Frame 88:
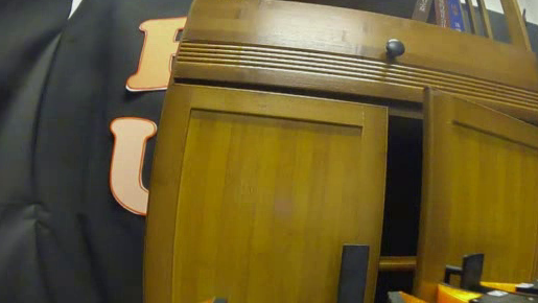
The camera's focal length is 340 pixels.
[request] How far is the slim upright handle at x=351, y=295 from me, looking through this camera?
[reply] Somewhere near 348 millimetres.
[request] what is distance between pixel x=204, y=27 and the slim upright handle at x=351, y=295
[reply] It's about 431 millimetres.
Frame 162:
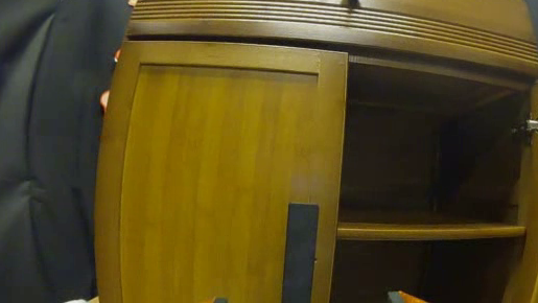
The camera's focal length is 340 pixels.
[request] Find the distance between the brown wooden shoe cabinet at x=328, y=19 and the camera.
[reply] 369 millimetres or so.
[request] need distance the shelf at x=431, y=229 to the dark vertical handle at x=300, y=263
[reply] Looks like 159 millimetres.
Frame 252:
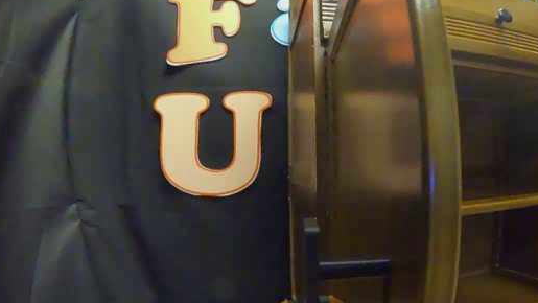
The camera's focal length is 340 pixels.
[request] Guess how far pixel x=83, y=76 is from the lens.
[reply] That's 918 millimetres.
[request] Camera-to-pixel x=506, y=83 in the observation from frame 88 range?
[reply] Its depth is about 404 millimetres.
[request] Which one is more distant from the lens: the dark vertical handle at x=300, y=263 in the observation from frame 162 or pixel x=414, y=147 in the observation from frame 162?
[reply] Pixel x=414, y=147 in the observation from frame 162 is further.
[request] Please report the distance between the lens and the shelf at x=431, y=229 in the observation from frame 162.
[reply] The shelf at x=431, y=229 in the observation from frame 162 sits about 348 millimetres away.
